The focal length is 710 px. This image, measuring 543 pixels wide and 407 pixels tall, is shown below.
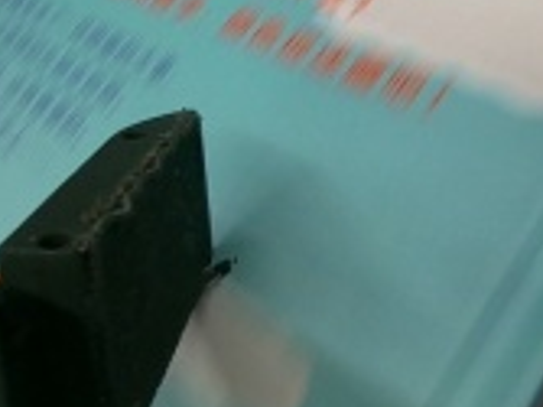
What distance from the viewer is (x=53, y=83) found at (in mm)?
164

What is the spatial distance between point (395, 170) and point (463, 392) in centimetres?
3.1

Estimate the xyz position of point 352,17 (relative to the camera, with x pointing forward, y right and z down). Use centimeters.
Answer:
(12.2, 1.4, -3.3)

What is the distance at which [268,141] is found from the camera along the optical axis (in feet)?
0.37

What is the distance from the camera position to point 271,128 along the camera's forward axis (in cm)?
11.5

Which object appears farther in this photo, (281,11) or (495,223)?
(281,11)

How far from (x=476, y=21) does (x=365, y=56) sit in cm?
1.9

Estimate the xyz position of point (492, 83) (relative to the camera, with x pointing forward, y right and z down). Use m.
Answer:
(0.095, 0.031, -0.017)

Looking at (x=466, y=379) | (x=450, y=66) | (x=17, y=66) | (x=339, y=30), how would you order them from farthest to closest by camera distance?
1. (x=17, y=66)
2. (x=339, y=30)
3. (x=450, y=66)
4. (x=466, y=379)

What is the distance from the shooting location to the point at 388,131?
0.329 feet

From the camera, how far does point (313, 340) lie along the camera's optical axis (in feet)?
0.30

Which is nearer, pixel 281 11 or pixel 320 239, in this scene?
pixel 320 239

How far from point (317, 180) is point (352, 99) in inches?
0.61

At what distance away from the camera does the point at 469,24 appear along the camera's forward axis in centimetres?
10.4

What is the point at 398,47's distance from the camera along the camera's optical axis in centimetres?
11.1

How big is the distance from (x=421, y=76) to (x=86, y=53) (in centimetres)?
8.9

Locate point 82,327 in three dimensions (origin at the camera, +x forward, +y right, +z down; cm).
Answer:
(7.2, -1.7, 1.1)

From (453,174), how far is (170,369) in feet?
0.15

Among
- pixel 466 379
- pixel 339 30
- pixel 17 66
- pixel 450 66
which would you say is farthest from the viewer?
pixel 17 66

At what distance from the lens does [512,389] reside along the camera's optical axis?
77 millimetres

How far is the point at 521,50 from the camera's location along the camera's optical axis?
0.311ft

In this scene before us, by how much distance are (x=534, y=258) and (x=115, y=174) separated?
4.9 cm

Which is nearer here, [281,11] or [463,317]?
[463,317]
